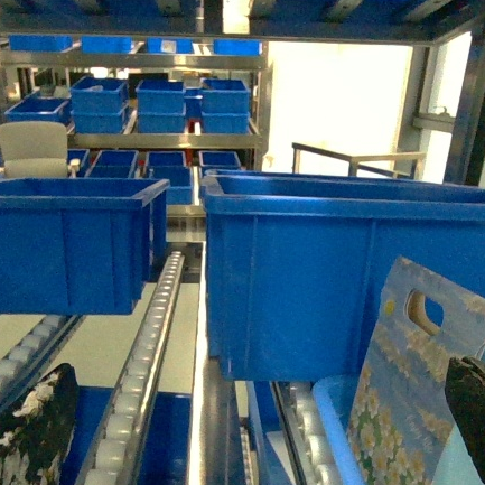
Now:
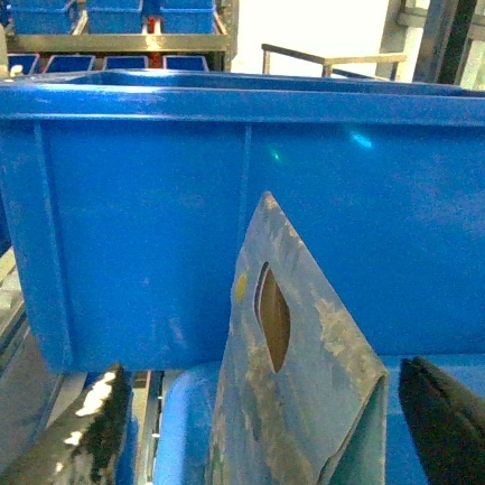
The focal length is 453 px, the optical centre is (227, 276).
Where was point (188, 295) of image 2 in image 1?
[327, 328]
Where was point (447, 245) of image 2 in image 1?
out of view
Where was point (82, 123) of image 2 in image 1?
[278, 219]
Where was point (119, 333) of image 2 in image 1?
[277, 354]
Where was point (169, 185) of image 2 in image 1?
[324, 256]
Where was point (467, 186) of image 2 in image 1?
out of view
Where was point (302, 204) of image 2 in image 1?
hidden
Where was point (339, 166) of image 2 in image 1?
[428, 246]
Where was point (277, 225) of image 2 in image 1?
[417, 270]
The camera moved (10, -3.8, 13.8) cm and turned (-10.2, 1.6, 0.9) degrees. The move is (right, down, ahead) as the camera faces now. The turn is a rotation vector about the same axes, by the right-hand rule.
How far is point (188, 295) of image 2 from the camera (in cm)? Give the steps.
Match in image 1: (327, 328)
Lens distortion: small
Corrected for the turn = (327, 328) rotated by (10.2, -1.6, -0.9) degrees = (314, 246)
Disparity in x = 314 - 188 = 126 px
Pixels from centre = 314 - 227 = 87 px
Depth = (focal length * move right - pixels from centre * move ahead) / disparity = (453 * 10 - 87 * 13.8) / 126 = (4530 - 1200.6) / 126 = 3329.4 / 126 = 26.4 cm
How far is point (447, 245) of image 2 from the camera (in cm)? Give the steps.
Match in image 1: out of view, so can't triangulate
Estimated depth ≈ 27.2 cm
